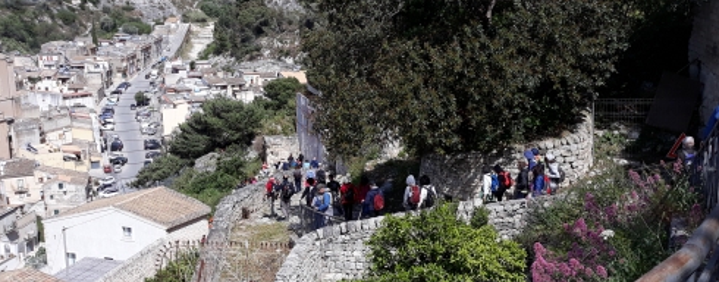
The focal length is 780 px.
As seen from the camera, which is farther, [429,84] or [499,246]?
[429,84]

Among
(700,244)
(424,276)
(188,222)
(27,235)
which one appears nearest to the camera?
(700,244)

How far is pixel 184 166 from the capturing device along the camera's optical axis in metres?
47.1

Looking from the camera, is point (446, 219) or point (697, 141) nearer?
point (446, 219)

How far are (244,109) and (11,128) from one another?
33.2 m

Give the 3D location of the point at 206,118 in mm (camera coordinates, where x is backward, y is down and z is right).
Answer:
(-44314, -1285, -8676)

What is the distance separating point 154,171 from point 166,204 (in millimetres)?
19939

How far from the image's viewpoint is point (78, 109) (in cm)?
7896

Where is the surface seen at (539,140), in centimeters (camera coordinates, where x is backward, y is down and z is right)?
(-1489, -2, 348)

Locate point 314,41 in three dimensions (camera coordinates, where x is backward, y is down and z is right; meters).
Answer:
(-21.96, -2.79, -1.26)

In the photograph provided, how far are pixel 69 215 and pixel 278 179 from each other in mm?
12767

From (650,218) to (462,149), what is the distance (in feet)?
25.3

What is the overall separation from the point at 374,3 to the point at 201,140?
30.7 metres

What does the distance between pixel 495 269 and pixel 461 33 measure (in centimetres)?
676

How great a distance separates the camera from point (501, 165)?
14.7 meters

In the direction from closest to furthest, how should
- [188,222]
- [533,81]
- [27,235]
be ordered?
[533,81]
[188,222]
[27,235]

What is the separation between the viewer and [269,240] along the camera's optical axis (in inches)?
634

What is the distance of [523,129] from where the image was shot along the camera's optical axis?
46.8 ft

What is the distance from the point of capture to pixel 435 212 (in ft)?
34.4

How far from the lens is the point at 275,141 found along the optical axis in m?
31.4

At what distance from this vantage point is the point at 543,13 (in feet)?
47.0

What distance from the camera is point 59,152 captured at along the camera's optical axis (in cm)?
6296

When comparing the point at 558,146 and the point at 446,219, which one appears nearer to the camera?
the point at 446,219
